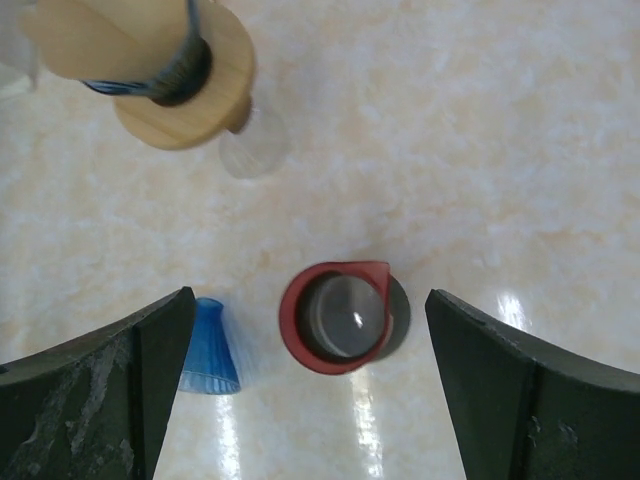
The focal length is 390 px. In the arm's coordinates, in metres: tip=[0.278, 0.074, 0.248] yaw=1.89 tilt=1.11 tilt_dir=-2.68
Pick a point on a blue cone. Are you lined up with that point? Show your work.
Blue cone: pixel (210, 374)
Where the gripper would land if it went straight down: (382, 316)
Offset right in the picture ≈ -0.154 m
Offset up in the picture ≈ -0.052 m
Picture right, in the arm's axes = (cos(yaw), sin(yaw)) = (cos(1.89), sin(1.89)) = (-0.314, 0.949)
Picture up, in the arm's axes = (-sin(yaw), cos(yaw)) = (-0.949, -0.314)
Move = offset right × picture right + offset up × picture up = -0.154 × (-0.314, 0.949) + (-0.052) × (-0.949, -0.314) = (0.098, -0.130) m
Target = tip + move = (0.278, 0.074) + (0.098, -0.130) = (0.376, -0.056) m
Length of the move = √(0.098² + (-0.130)²) = 0.163 m
Lined up (within 0.02 m)? 0.163 ≥ 0.02, so no
